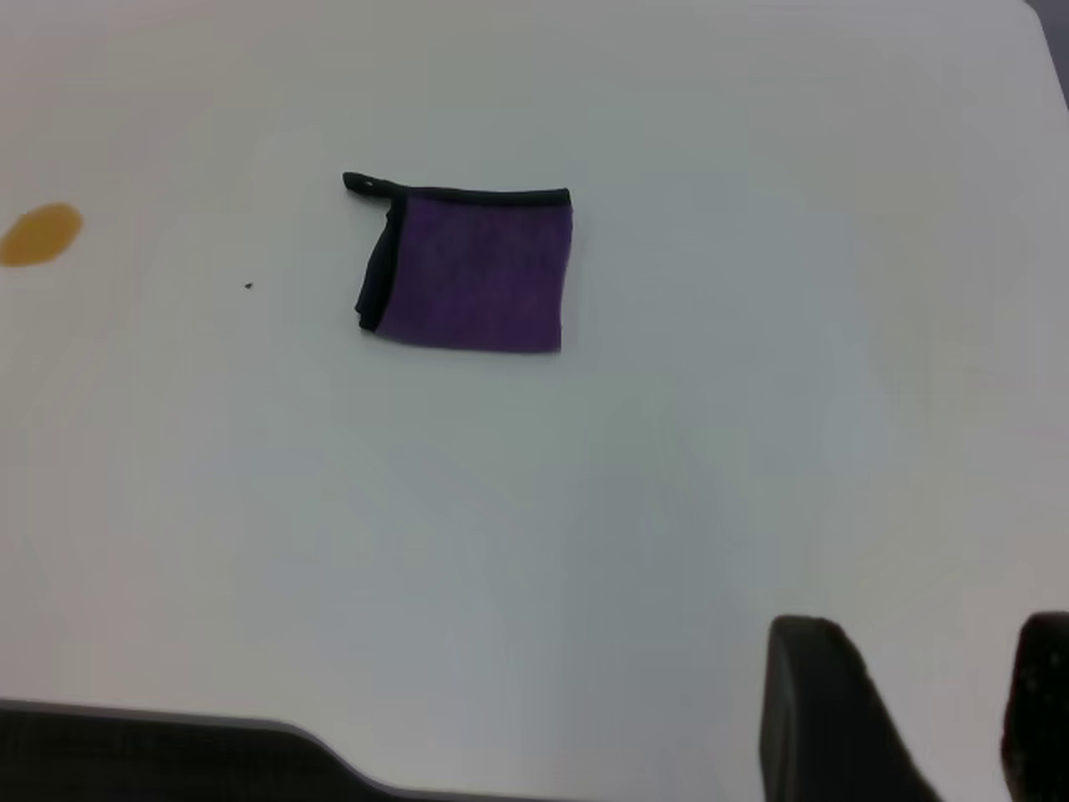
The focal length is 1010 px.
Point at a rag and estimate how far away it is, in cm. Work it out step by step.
Pixel: (471, 271)
Endpoints: (370, 258), (565, 273)
Size in pixels = √((565 - 370)² + (273 - 258)²) = 196 px
Real size ≈ 11.2 cm
Distance = focal length × real size / size in pixels = 1010 × 11.2 / 196 = 57.7 cm
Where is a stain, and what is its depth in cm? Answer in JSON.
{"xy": [42, 231], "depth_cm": 59.6}
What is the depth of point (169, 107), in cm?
64.8
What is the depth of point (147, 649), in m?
0.472
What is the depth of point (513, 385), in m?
0.549
